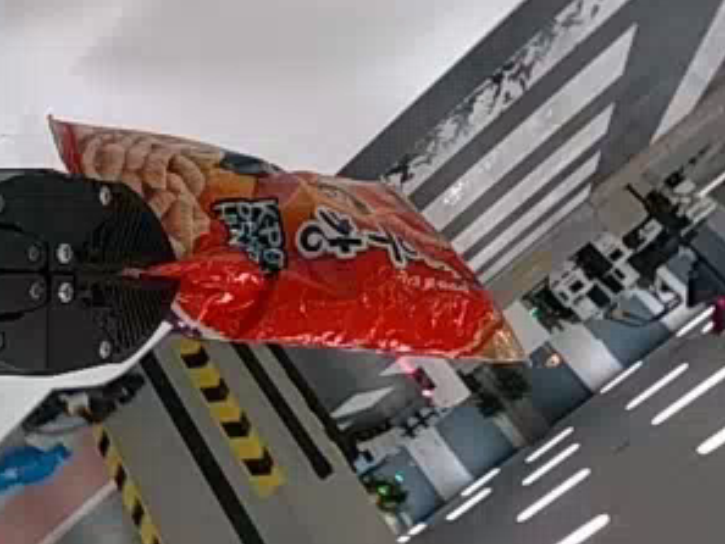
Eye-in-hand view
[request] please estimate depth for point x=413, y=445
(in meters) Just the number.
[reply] 14.018
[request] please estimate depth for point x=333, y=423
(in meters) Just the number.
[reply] 2.601
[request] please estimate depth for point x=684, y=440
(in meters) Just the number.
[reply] 6.038
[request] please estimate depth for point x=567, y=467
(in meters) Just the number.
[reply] 8.738
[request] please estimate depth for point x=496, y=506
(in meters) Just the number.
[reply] 9.801
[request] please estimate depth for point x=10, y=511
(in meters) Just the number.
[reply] 2.829
